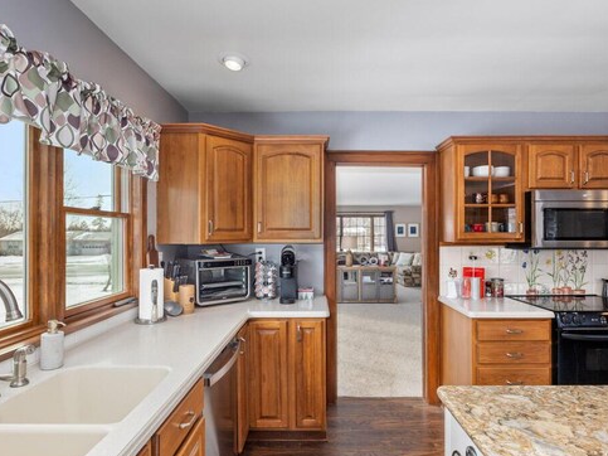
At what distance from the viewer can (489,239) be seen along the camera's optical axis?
2.79 metres

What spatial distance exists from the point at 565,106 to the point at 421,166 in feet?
3.96

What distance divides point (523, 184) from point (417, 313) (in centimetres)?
417

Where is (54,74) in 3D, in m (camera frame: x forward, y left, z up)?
(1.47, 0.95, 0.59)

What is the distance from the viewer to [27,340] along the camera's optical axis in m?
1.51

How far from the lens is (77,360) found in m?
1.58

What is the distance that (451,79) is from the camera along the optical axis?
8.22ft

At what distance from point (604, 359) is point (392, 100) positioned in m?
2.26

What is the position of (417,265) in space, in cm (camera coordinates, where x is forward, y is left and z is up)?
(944, -283, -93)

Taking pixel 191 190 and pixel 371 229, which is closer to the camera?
pixel 191 190

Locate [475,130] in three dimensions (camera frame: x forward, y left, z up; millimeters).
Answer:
(3136, -1422, 809)

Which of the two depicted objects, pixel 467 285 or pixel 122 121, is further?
pixel 467 285

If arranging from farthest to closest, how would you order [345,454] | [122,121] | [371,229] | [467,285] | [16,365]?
1. [371,229]
2. [467,285]
3. [345,454]
4. [122,121]
5. [16,365]

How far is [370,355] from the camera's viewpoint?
425 cm

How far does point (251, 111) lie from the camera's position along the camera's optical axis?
10.3 ft

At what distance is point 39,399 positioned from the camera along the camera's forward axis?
134cm

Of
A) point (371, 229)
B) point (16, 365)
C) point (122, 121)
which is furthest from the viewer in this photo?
point (371, 229)

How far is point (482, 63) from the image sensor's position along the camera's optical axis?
2.26 metres

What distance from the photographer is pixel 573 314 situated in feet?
8.02

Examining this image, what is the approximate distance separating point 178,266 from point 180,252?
0.38 m

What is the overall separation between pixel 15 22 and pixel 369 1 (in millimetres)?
1393

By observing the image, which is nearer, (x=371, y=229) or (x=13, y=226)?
(x=13, y=226)

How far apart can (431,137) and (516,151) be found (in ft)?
2.13
